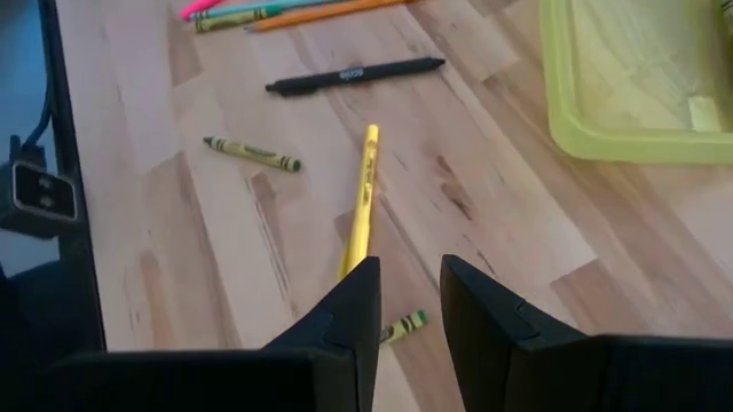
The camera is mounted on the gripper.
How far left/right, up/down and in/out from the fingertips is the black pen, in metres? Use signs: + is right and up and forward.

-0.023, +0.051, +0.207

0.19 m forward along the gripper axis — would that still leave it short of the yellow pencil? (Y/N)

N.

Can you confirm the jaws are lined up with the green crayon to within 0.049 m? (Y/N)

N.

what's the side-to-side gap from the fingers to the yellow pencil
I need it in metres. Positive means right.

-0.018

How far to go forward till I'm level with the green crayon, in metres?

0.181

